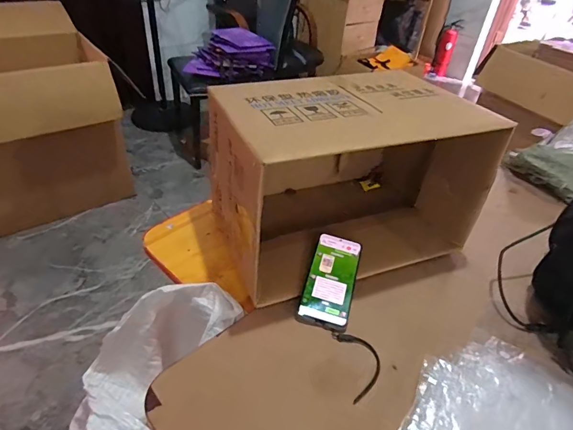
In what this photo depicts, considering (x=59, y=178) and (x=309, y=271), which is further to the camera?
(x=59, y=178)

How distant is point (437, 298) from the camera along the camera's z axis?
61.2 cm

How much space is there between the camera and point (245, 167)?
0.492m

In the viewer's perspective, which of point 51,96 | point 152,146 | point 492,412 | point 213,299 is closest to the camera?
point 492,412

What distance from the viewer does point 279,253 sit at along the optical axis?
65.3cm

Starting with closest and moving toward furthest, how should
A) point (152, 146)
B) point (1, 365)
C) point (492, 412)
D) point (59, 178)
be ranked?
point (492, 412) → point (1, 365) → point (59, 178) → point (152, 146)

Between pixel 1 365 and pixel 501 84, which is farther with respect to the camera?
pixel 501 84

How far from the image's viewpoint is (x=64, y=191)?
1703 mm

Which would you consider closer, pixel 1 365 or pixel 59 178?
pixel 1 365

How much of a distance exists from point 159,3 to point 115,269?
1.678m

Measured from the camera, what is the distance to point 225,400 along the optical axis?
1.567ft

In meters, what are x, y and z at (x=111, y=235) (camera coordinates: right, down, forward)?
(-0.791, 0.092, 1.723)

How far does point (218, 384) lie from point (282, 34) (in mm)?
1924

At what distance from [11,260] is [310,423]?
1.534 m

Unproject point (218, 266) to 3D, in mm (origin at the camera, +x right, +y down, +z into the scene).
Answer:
(-121, 91, 676)

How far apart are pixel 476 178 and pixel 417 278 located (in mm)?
194

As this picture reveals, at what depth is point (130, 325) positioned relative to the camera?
0.607m

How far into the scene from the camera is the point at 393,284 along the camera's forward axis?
62.8 centimetres

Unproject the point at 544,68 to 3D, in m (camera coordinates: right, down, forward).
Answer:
(1.466, -0.829, 2.155)

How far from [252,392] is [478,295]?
0.404 metres

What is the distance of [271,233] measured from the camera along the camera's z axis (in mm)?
678

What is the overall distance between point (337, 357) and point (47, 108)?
147.2 centimetres

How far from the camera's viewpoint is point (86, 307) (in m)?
1.404
